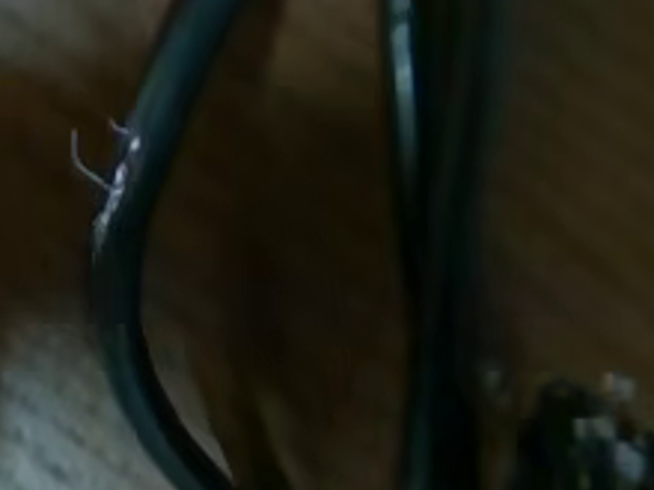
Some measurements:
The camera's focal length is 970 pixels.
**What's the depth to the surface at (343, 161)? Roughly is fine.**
10 centimeters

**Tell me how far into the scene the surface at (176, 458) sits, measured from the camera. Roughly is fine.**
10 centimeters

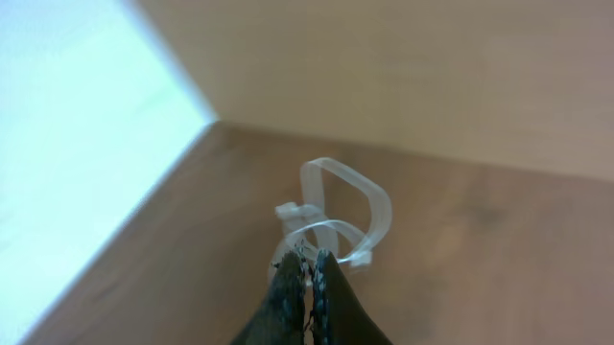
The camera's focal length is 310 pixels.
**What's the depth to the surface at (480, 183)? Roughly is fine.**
41 centimeters

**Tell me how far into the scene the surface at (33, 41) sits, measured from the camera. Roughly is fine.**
42 centimeters

